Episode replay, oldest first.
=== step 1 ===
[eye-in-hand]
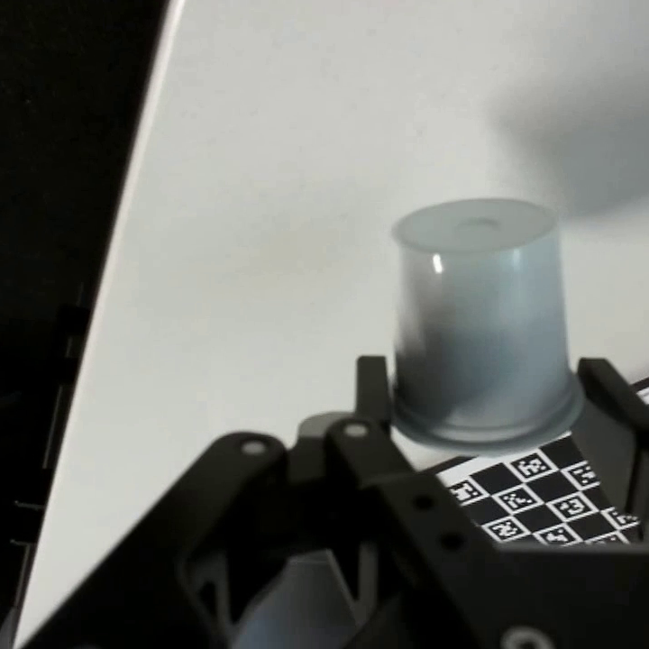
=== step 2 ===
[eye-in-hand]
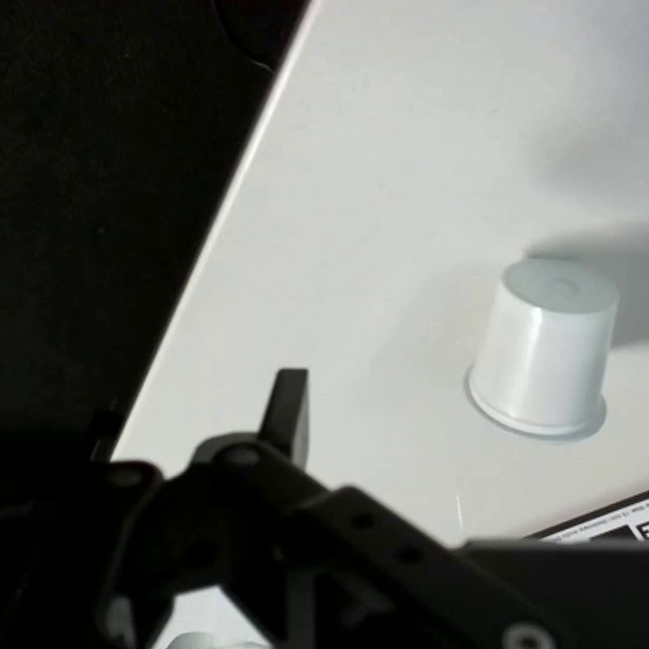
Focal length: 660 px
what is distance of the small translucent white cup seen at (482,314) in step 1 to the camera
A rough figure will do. 5 inches
